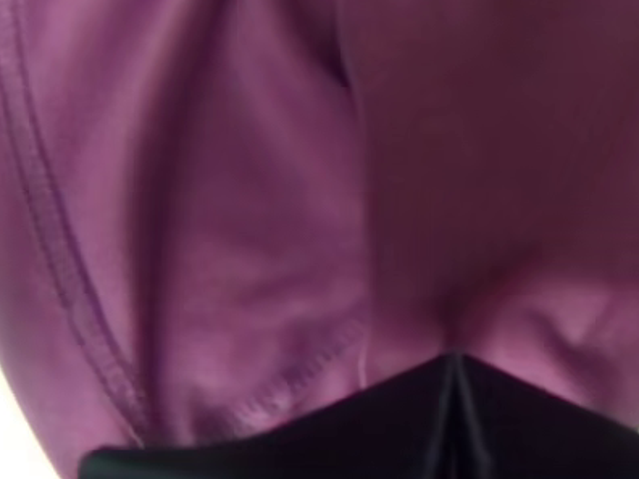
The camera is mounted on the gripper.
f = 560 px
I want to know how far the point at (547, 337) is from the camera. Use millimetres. 119 millimeters.
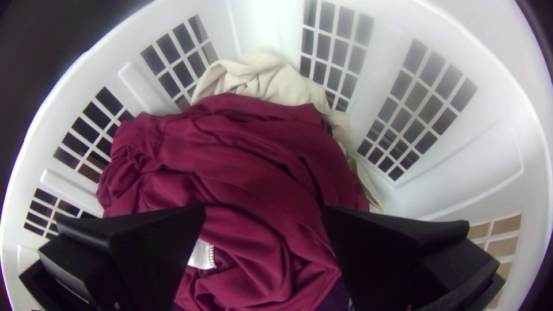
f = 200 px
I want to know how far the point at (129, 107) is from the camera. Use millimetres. 181 millimeters.
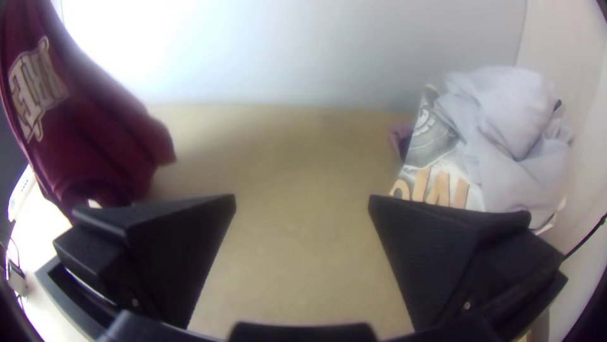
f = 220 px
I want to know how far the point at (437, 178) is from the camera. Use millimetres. 230 millimeters.
